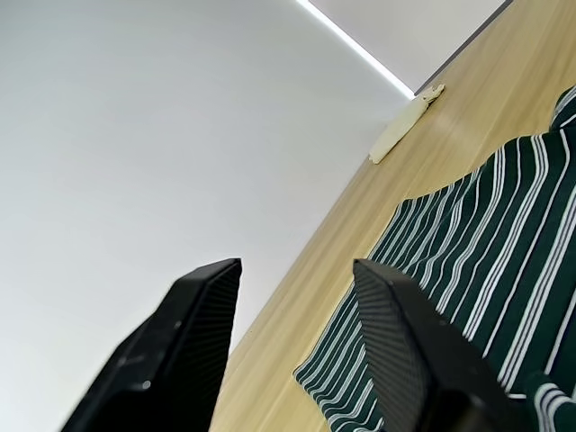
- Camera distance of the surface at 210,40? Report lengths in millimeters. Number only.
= 714
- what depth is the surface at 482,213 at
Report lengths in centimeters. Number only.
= 23.0
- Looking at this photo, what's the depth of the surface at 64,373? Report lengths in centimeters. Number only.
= 56.5
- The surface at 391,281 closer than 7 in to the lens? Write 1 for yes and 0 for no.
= 1
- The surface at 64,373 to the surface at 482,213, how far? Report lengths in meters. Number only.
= 0.782
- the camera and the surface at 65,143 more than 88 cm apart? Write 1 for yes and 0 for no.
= 0
